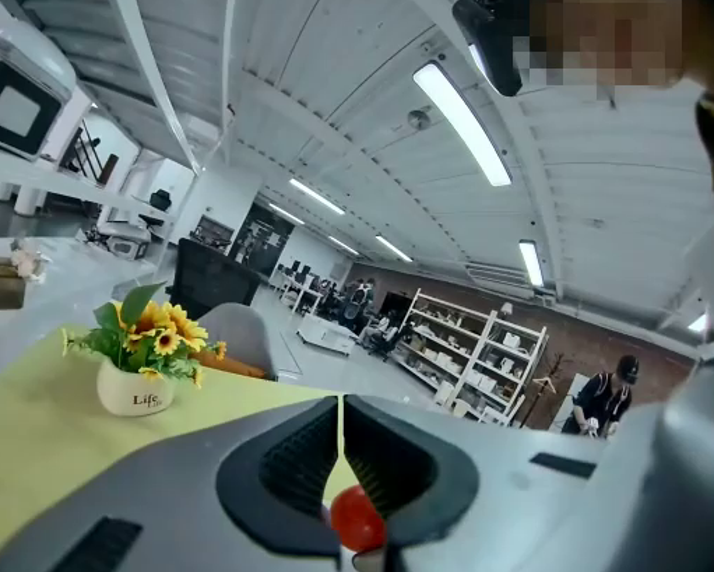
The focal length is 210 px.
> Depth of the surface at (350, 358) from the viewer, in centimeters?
371
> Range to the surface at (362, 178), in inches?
131
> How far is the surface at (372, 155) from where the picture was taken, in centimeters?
275
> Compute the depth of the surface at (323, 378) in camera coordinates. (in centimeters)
247
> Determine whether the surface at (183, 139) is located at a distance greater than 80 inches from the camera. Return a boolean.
false
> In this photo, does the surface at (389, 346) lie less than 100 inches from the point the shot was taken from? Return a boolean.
false
